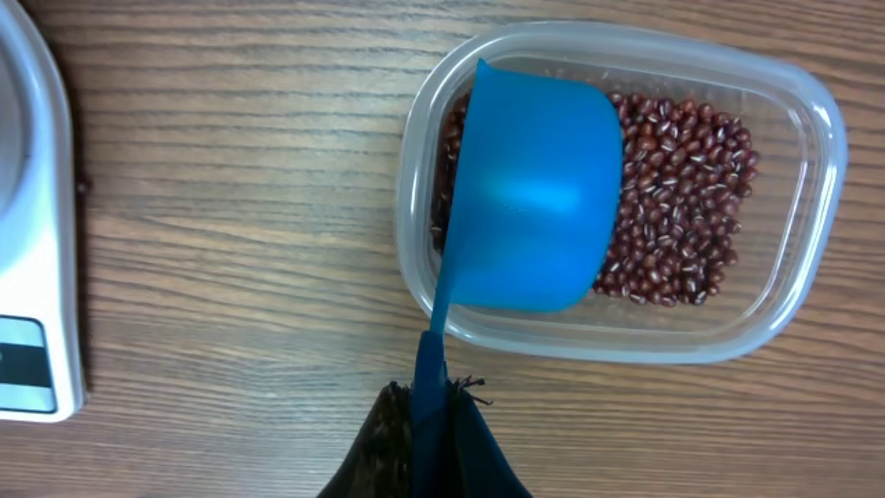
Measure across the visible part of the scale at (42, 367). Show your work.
Actual span ≈ 18.0 cm
Edge pixels: (42, 40), (42, 421)
Span in the image = 421 - 40 = 381 px
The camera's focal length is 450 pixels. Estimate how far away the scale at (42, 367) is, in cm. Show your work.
Distance = focal length · actual span / span in the image = 450 · 18.0 / 381 = 21.3 cm
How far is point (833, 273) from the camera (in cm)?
25.4
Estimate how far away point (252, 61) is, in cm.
20.5
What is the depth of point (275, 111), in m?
0.21
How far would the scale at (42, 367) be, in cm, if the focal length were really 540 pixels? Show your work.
Distance = focal length · actual span / span in the image = 540 · 18.0 / 381 = 25.5 cm
